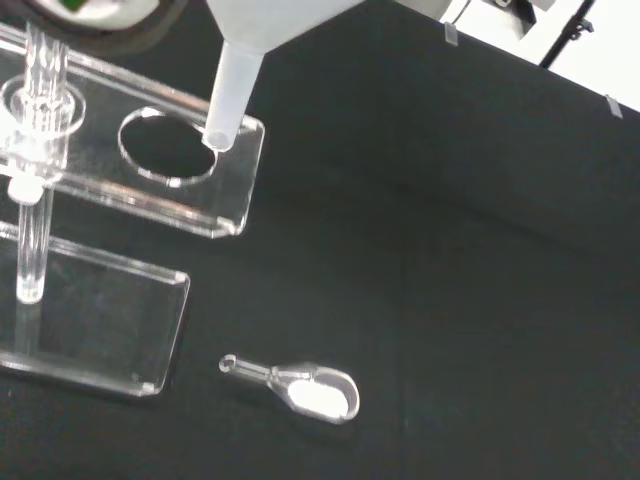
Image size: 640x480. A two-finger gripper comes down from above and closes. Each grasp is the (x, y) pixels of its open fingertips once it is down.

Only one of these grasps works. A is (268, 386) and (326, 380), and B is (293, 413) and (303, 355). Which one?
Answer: B

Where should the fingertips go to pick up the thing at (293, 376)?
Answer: [[283, 407], [297, 354]]

